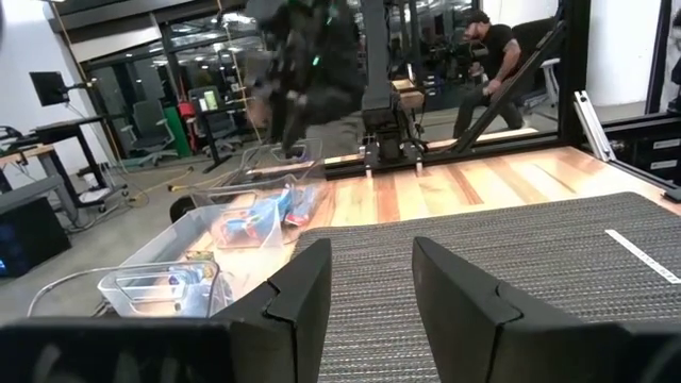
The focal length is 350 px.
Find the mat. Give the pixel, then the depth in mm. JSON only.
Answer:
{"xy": [372, 288], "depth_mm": 386}

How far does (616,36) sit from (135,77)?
5.089 metres

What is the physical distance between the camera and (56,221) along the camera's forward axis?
2638mm

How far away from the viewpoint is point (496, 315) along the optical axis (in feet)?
0.199

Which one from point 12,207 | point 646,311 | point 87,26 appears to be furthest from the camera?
point 87,26

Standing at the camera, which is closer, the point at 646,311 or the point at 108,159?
the point at 646,311

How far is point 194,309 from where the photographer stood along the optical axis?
343 millimetres

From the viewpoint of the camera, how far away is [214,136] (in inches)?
144.25

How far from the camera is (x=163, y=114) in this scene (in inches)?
163.61

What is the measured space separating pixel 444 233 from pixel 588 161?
35.3cm

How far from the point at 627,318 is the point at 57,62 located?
5.304 meters

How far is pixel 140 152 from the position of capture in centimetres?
423.4

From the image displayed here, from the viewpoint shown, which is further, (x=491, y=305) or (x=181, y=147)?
(x=181, y=147)

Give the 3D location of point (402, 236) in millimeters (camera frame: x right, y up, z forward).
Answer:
(83, -57, 478)

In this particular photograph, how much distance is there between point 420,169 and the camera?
2.300 ft

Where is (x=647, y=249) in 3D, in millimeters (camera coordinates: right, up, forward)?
(327, -58, 366)

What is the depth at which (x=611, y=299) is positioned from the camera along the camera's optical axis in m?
0.313

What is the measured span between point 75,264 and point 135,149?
2.231 m
